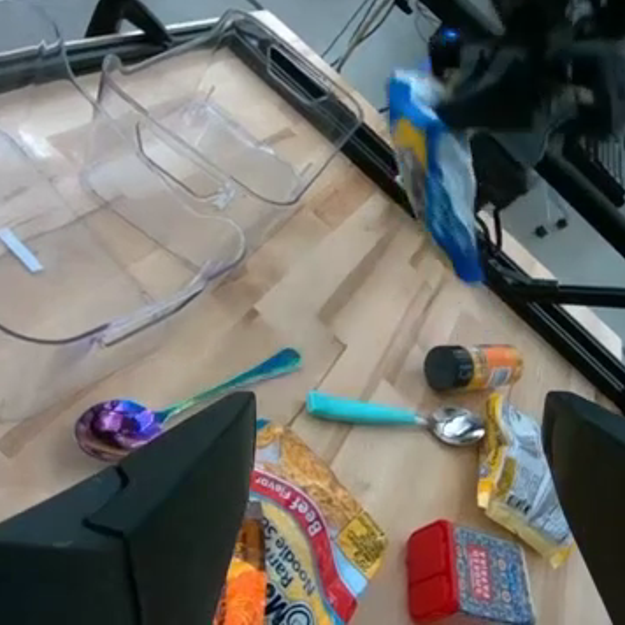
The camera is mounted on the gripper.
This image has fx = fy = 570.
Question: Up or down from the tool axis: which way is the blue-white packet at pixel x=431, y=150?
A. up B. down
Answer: A.

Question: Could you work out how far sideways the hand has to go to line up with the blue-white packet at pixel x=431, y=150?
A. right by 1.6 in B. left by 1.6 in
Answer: A.

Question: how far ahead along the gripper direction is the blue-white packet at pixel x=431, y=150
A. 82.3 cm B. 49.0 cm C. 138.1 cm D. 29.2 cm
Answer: D.

